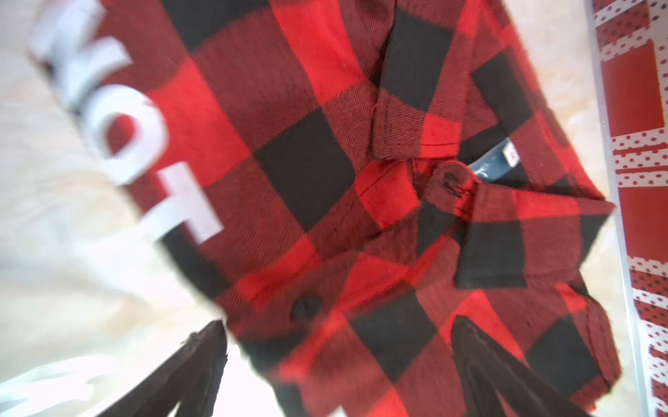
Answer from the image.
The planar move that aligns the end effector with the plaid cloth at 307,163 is 0.6 inches to the left and 2.2 inches up.
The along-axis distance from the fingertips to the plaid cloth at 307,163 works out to 1.7 inches.
